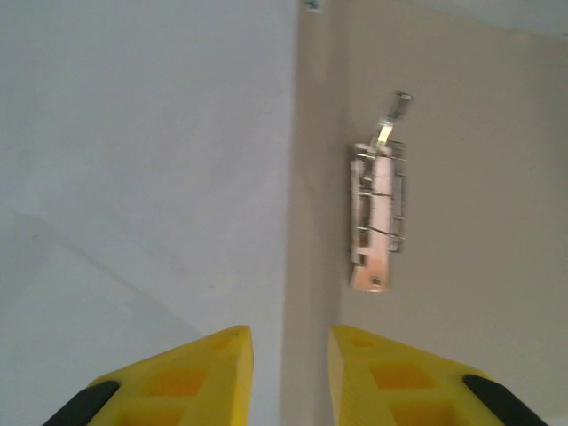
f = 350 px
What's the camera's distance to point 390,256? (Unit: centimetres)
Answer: About 24.5 centimetres
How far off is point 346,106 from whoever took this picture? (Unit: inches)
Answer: About 9.4 inches
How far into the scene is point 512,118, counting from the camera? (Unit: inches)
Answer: About 10.7 inches
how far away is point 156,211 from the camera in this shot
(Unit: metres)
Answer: About 0.210 metres
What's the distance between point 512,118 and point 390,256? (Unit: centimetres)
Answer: About 15.1 centimetres
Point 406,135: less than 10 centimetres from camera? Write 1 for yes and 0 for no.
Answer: 0
